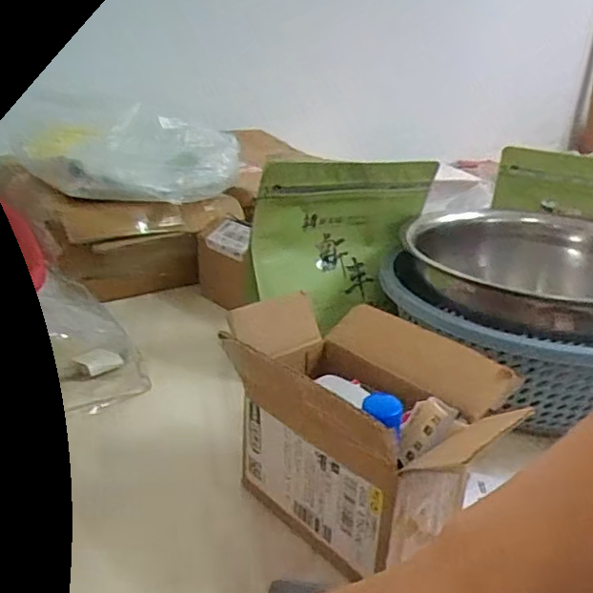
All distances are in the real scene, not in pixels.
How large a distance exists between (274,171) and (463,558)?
38.3 cm

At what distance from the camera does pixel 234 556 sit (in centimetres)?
40.0

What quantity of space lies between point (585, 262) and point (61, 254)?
590 mm

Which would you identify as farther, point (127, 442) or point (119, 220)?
point (119, 220)

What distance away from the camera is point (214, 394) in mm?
578

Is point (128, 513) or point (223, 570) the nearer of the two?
point (223, 570)

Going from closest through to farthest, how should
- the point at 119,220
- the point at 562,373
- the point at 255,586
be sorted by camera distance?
the point at 255,586 → the point at 562,373 → the point at 119,220

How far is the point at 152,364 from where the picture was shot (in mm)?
598

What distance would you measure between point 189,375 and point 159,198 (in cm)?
24.7

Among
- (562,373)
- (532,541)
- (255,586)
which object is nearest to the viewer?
(532,541)

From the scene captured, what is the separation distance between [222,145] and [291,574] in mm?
550

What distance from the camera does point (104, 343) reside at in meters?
0.60

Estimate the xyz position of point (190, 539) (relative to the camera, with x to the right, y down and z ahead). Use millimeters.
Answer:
(-78, 178, 418)

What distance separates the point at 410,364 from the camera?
1.387ft

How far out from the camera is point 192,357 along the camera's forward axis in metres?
0.64

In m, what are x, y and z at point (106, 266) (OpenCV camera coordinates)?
(-0.237, -0.037, 0.712)

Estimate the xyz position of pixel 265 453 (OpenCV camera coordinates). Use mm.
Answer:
(-23, 114, 414)

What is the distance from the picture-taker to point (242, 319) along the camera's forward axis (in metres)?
0.43

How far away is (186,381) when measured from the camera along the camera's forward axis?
1.947 feet

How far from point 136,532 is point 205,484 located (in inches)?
2.67

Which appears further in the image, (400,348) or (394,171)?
(394,171)

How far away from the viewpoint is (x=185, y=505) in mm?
447

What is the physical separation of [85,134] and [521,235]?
55.3cm
